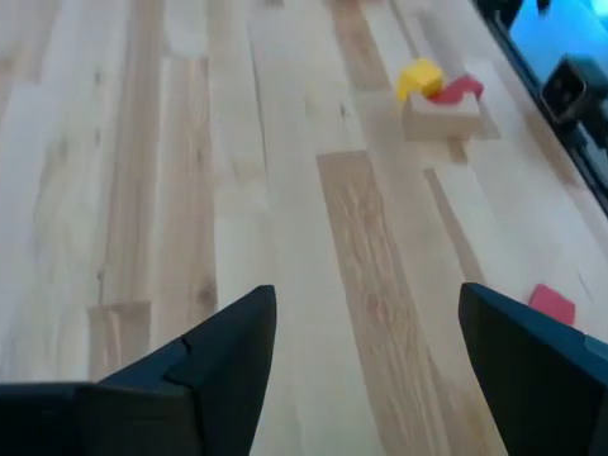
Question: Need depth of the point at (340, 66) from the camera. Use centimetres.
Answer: around 41.9 cm

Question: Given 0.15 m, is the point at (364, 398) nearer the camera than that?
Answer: no

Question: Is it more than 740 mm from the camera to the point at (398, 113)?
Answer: no

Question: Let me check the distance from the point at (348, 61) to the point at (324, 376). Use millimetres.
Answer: around 317 mm

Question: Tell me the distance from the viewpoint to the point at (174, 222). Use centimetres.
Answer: around 31.4 cm

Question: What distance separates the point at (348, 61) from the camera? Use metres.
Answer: around 0.424 m

